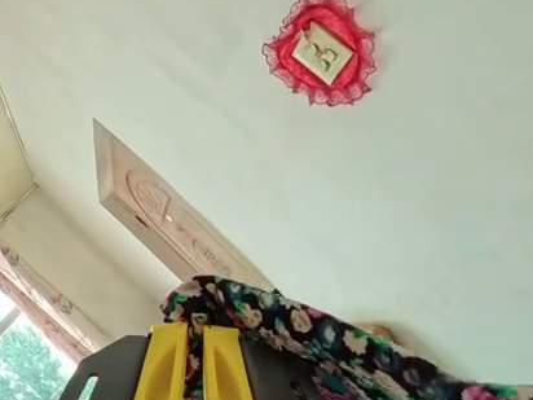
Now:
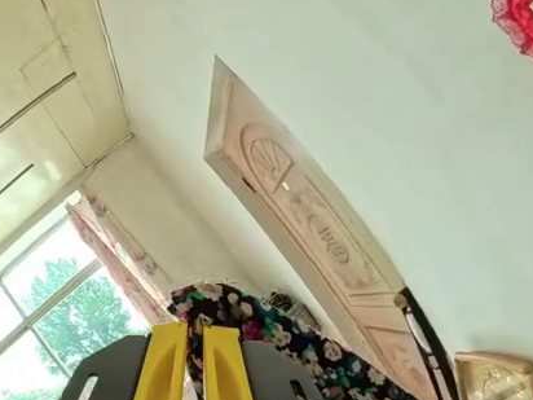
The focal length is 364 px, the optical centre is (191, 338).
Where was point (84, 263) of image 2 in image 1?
[5, 313]
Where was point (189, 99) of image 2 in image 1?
[79, 152]
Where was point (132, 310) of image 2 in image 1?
[58, 353]
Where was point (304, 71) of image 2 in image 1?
[158, 127]
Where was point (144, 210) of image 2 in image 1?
[54, 255]
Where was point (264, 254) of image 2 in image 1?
[164, 281]
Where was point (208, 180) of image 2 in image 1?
[107, 221]
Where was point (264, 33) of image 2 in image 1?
[125, 99]
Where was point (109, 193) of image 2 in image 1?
[20, 242]
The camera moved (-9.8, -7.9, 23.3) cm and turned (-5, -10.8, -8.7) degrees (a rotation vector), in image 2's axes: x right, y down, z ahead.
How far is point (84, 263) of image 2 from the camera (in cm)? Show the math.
Same point in image 1: (5, 313)
Lens distortion: too large to triangulate
Estimated depth ~ 335.6 cm
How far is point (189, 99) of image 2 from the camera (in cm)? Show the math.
Same point in image 1: (79, 152)
Lens distortion: too large to triangulate
Estimated depth ~ 160.9 cm
